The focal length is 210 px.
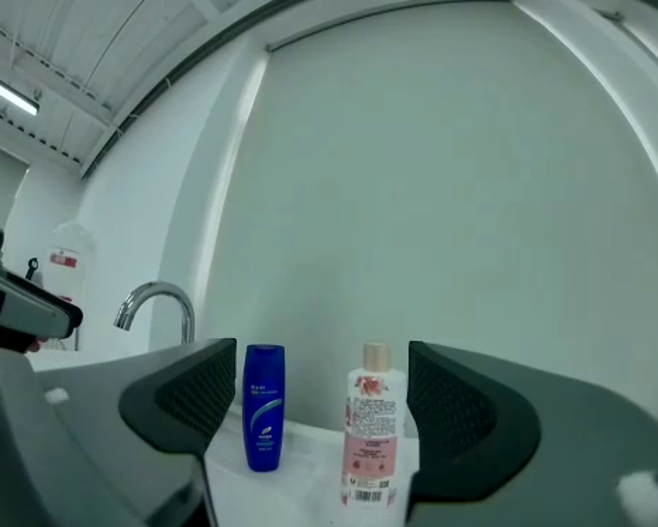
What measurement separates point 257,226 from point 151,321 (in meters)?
0.405

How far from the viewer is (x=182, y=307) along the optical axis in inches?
12.33

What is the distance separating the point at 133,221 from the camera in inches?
25.60

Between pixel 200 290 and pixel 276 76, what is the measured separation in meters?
1.046

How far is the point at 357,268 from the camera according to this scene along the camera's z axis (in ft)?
1.542

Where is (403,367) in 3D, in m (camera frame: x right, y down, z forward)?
(0.146, 0.204, 0.392)

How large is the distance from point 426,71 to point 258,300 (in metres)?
0.902

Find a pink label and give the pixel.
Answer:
(374, 443)

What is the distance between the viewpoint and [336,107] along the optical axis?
1.997 ft

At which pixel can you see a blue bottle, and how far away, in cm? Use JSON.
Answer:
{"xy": [262, 409], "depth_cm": 24.1}

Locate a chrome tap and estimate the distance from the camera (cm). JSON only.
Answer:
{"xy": [157, 289], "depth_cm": 26.3}

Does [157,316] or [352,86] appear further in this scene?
[352,86]

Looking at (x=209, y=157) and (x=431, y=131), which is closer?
(x=431, y=131)

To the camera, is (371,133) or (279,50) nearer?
(371,133)

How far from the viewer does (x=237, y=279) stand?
58.4 cm

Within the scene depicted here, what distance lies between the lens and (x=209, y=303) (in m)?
0.606

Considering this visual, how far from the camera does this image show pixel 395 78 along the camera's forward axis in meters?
0.554

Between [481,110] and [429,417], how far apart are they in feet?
2.326

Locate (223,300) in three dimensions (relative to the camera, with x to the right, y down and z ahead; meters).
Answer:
(-0.310, 0.115, 0.586)

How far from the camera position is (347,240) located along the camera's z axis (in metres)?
0.493
